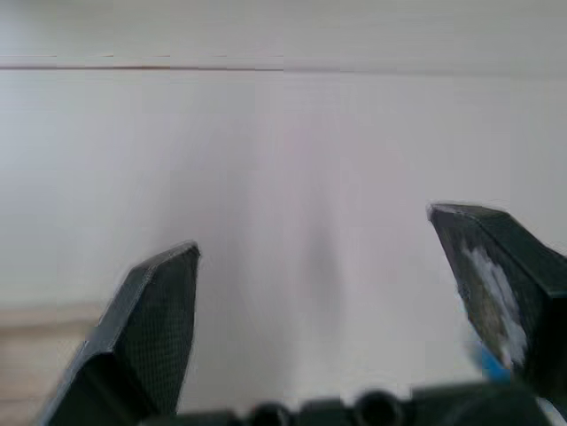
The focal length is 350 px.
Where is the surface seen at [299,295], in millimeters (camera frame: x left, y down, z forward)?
(-10, 40, 170)

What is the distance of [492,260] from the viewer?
0.227ft

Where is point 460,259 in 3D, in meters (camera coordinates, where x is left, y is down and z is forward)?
(-0.043, 0.011, 0.083)

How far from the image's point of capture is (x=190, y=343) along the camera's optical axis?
84 mm

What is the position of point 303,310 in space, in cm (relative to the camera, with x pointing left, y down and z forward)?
(-1.1, 4.6, 16.6)

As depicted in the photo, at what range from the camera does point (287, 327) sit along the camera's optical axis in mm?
161

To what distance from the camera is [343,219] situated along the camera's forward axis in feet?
0.617

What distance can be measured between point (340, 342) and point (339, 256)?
0.042 metres

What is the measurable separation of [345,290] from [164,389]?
0.115 m

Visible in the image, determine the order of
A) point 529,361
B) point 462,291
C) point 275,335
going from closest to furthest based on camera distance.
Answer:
point 529,361 < point 462,291 < point 275,335

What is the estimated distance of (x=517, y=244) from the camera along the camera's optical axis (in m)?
0.066

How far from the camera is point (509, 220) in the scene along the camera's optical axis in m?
0.072

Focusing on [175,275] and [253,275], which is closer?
[175,275]

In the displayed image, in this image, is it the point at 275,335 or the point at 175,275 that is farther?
the point at 275,335

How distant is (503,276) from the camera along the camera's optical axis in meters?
0.066

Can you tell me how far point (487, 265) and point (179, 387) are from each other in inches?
2.75

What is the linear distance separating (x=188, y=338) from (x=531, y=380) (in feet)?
0.231

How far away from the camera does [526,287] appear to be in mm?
60

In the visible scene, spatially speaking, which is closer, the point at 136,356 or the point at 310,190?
the point at 136,356

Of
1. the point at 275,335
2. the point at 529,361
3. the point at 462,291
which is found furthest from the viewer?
the point at 275,335

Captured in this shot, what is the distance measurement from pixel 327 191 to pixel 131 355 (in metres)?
0.150

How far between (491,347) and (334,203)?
0.409 ft

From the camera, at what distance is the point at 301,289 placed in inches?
6.74
